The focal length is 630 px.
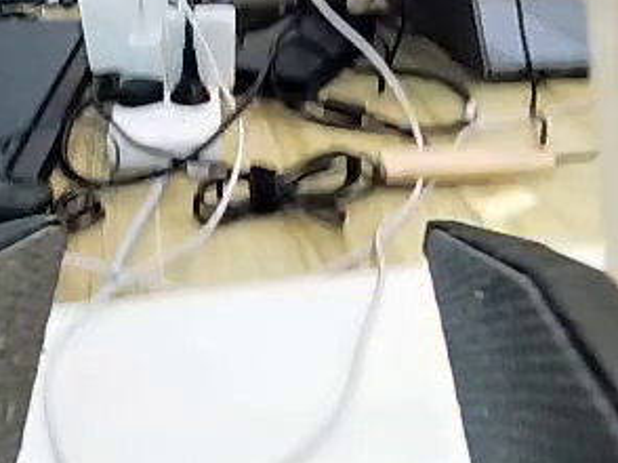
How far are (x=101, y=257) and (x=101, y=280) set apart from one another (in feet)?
0.083

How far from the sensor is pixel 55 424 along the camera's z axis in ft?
0.911

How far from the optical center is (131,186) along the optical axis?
0.456 m

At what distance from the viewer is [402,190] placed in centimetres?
47.3

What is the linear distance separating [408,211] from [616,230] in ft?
1.094

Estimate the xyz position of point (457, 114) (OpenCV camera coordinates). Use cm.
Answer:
(13.2, -10.5, 58.5)

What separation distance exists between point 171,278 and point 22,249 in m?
0.299

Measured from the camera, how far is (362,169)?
18.61 inches

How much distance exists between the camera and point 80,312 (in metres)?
0.338

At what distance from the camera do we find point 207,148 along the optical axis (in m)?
0.447

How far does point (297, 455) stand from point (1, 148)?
1.062 feet

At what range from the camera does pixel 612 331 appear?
6.6cm

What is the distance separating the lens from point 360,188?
0.462 m

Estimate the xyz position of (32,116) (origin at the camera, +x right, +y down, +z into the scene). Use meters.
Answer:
(-0.222, -0.092, 0.491)

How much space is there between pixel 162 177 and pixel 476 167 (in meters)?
0.232

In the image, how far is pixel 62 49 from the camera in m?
0.623

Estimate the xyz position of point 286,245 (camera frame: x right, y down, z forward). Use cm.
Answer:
(-1.5, 0.8, 41.3)
